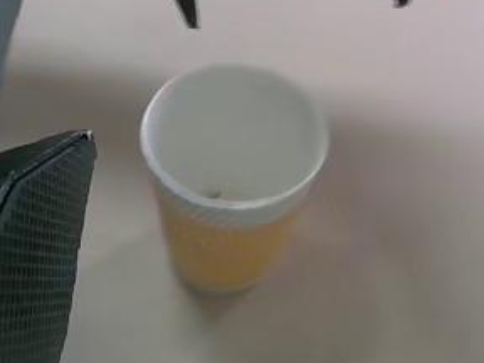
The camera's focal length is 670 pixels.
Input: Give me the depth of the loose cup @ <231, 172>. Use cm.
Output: Roughly 31.3 cm.
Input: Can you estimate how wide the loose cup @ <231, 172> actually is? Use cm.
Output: I'd put it at 6.6 cm.
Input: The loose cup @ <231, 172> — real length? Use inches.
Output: That's around 3.7 in.
